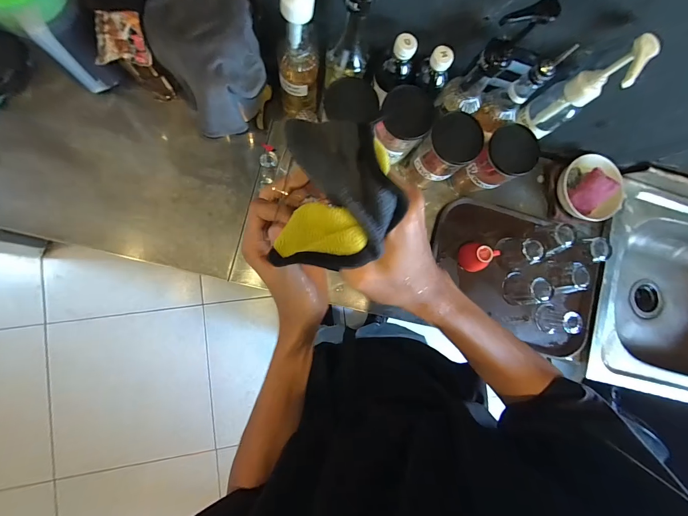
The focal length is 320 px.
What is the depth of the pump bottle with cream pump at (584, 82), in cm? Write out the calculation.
Edge pixels: (521, 124), (660, 43)
Physical size ≈ 25.3 cm
Size in pixels = sqrt((660 - 521)^2 + (124 - 43)^2) = 161 px
Depth = focal length * physical size / size in pixels = 320 * 25.3 / 161 = 50.3 cm
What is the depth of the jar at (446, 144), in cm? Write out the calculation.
Edge pixels: (414, 180), (475, 119)
Physical size ≈ 16.9 cm
Size in pixels = sqrt((475 - 414)^2 + (180 - 119)^2) = 86 px
Depth = focal length * physical size / size in pixels = 320 * 16.9 / 86 = 62.9 cm
